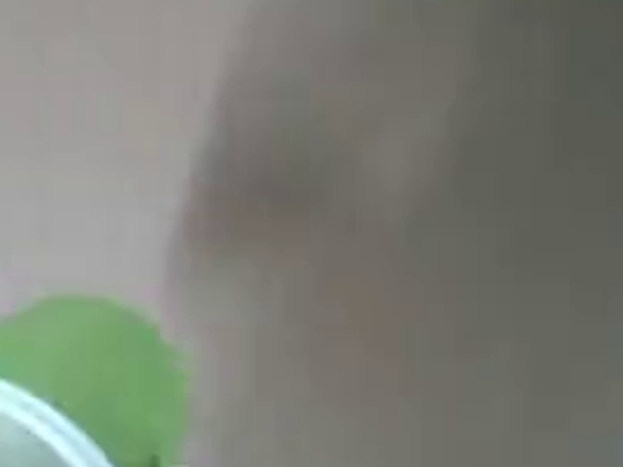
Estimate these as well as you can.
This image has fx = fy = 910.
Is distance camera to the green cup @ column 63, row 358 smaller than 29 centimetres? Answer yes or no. yes
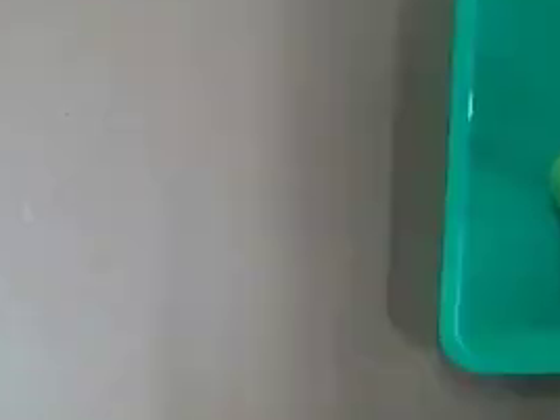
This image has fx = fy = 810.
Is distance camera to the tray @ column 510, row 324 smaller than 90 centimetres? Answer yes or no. yes
